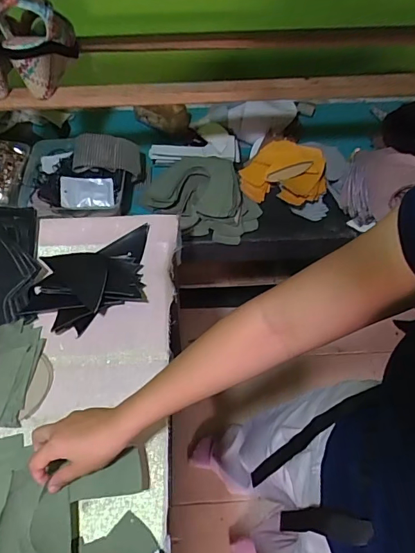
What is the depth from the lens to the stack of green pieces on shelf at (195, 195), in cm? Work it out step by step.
Edges: (145, 204), (258, 204)
True size across the line of sight ≈ 23.1 cm
Apparent size = 258 - 145 = 113 px
Focal length ≈ 440 px
Distance = focal length * true size / apparent size = 440 * 23.1 / 113 = 89.9 cm
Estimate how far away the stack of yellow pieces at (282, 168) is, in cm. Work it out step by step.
Edges: (238, 172), (324, 172)
True size across the line of sight ≈ 17.8 cm
Apparent size = 324 - 238 = 86 px
Distance = focal length * true size / apparent size = 440 * 17.8 / 86 = 91.1 cm
